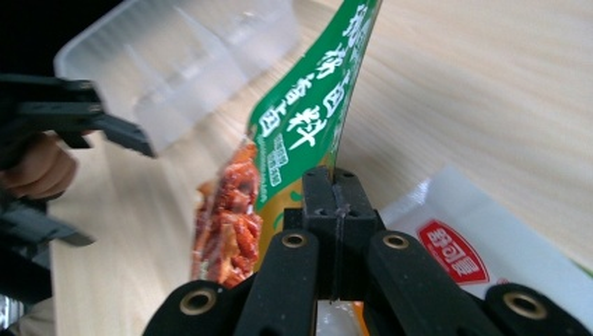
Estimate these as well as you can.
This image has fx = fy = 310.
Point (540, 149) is 0 millimetres above the table.
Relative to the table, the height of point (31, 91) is 128 millimetres.
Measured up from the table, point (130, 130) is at 92 millimetres.
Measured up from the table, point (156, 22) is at 64 millimetres.
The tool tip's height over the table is 107 millimetres.
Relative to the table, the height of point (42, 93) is 123 millimetres.
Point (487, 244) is 16 millimetres above the table.
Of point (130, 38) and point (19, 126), point (130, 38) is lower.
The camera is 201 millimetres above the table.
